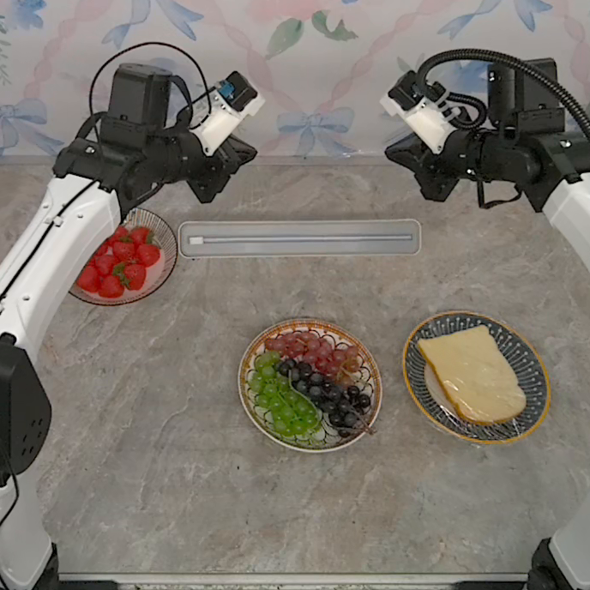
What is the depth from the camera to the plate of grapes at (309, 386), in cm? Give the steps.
Actual span: about 21.0 cm
Opposite edges: (236, 386), (382, 386)
Apparent span = 382 - 236 = 146 px
Focal length: about 640 px
Depth = focal length * actual span / apparent span = 640 * 21.0 / 146 = 92.1 cm
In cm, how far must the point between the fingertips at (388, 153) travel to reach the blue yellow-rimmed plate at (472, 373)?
34.8
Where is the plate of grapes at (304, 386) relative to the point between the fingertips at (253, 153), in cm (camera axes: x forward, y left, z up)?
7.1, -7.5, -31.7
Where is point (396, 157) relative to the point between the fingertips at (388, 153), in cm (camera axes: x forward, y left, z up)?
-1.3, -0.8, -0.7
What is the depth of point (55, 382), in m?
0.95
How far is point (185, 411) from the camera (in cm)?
92.4
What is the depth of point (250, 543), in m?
0.81
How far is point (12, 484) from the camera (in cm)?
54.1
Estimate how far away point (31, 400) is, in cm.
50.2
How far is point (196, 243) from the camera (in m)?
0.93
